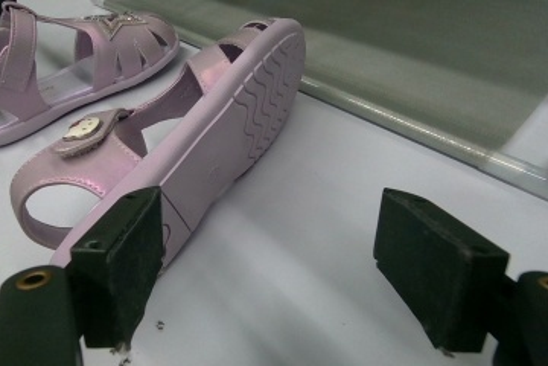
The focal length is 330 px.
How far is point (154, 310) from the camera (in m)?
0.148
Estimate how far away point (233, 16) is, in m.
0.323
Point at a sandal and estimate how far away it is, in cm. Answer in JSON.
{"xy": [229, 95], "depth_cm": 14.1}
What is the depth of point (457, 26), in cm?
24.9
